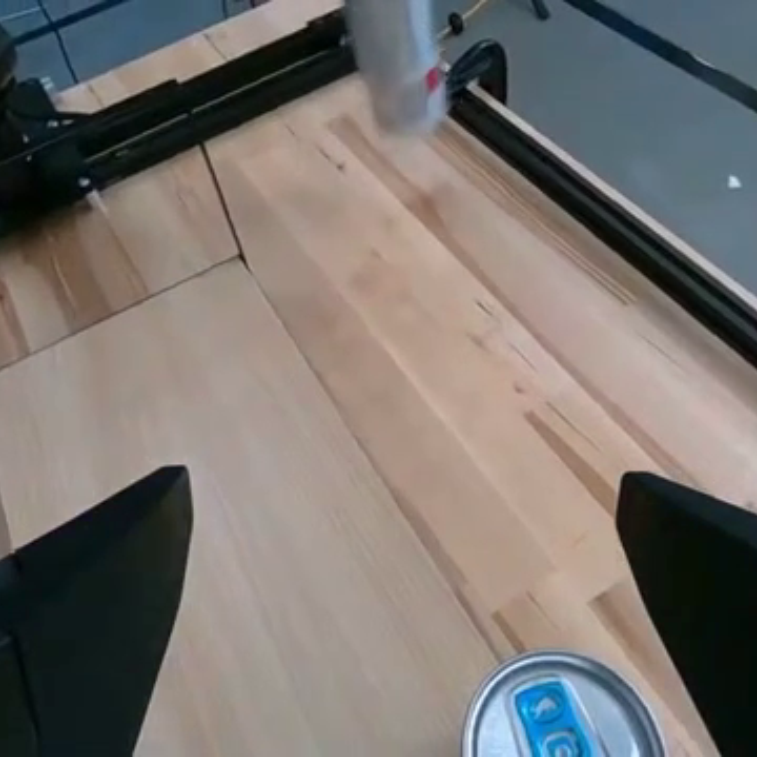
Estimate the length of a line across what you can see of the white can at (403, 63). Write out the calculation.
Real span ≈ 5.3 cm
Endpoints: (360, 71), (437, 57)
Span in pixels = sqrt((437 - 360)^2 + (71 - 57)^2) = 78 px
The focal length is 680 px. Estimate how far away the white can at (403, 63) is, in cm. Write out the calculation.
Depth = focal length * real span / span in pixels = 680 * 5.3 / 78 = 46.2 cm
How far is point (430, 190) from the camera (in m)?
0.562
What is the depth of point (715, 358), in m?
0.437
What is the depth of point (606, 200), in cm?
50.8
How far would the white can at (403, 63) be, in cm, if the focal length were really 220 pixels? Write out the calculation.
Depth = focal length * real span / span in pixels = 220 * 5.3 / 78 = 14.9 cm
